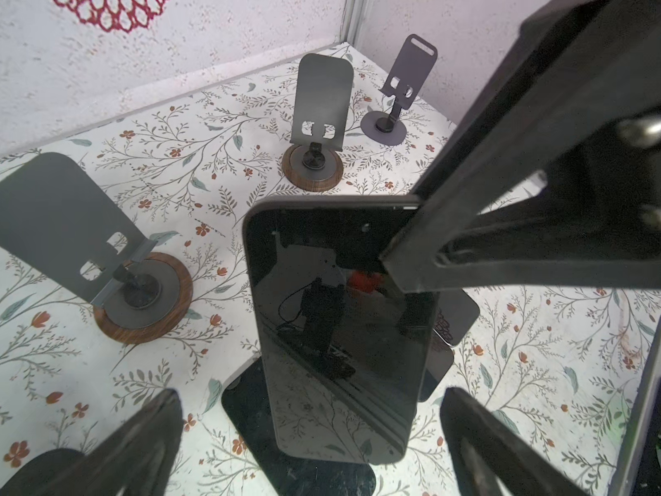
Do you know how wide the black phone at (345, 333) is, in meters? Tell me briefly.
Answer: Something like 0.073 m.
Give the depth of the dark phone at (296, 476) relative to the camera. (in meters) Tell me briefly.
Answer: 0.236 m, roughly.
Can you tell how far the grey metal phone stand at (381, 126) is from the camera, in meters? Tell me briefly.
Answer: About 0.489 m from the camera.
